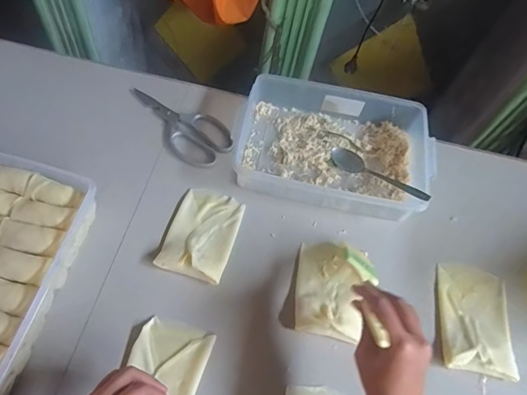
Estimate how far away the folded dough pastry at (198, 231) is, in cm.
55.1
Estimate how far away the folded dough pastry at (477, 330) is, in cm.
51.6
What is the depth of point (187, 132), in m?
0.650
